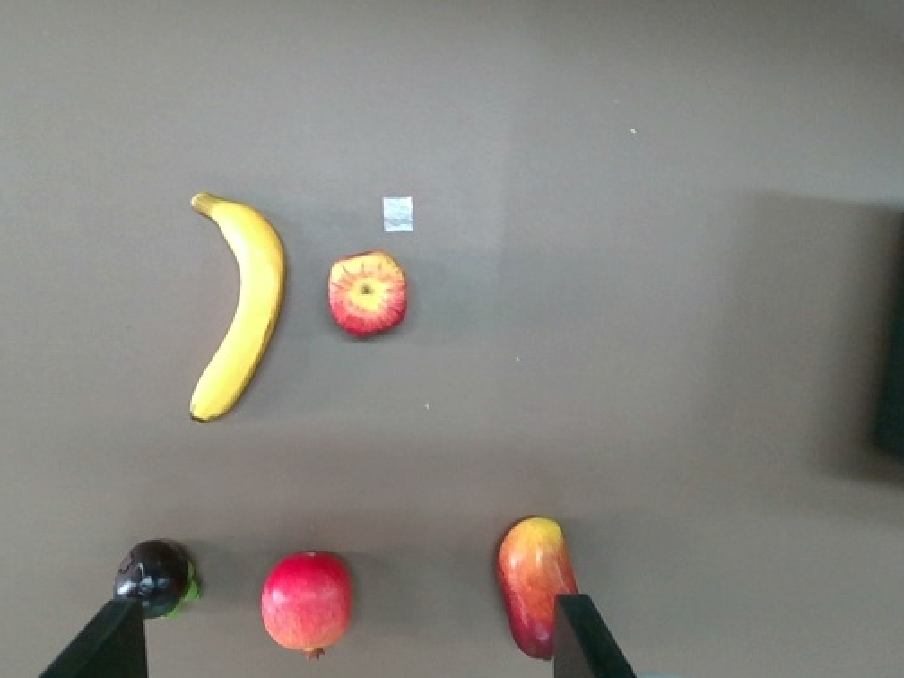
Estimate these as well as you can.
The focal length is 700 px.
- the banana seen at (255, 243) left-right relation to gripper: Left
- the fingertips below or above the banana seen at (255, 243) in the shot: Below
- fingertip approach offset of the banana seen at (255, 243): 0.42m
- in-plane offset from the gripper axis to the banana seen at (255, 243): 0.11m left / 0.11m up
